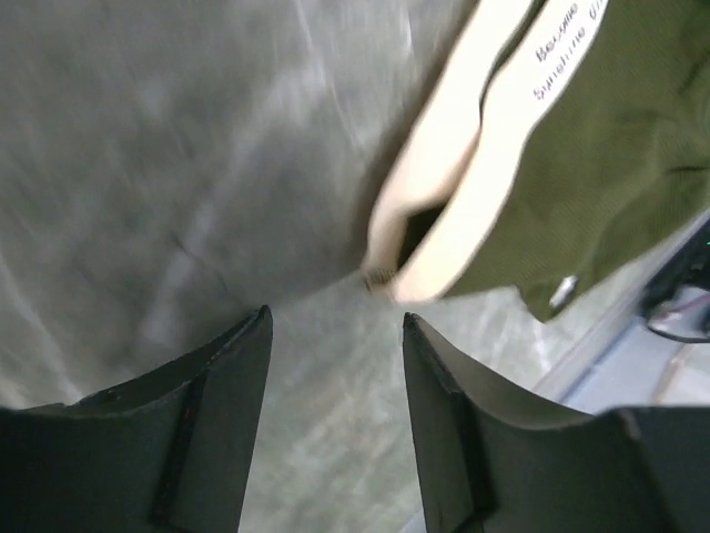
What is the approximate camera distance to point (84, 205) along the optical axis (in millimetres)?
104

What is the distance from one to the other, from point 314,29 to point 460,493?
118 mm

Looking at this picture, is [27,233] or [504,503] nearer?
[504,503]

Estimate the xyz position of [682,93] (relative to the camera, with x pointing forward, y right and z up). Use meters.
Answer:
(0.220, 0.169, 0.090)

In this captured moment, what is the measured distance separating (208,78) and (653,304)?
1.703 feet

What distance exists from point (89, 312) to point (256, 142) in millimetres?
65

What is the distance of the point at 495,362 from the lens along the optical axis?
294 millimetres

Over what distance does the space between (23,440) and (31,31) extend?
8.2cm

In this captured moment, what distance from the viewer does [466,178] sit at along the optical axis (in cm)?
16.4

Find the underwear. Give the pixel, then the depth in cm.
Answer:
(599, 144), 21.3 cm

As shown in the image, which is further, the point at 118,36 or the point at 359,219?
the point at 359,219

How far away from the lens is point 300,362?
0.174 m

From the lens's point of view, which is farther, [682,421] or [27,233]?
[27,233]

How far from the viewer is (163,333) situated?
13.1 cm

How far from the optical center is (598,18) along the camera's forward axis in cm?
18.4

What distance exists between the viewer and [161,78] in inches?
4.04

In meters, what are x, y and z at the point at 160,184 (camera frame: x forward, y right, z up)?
(0.113, -0.050, 0.022)

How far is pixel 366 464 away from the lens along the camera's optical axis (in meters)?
0.244
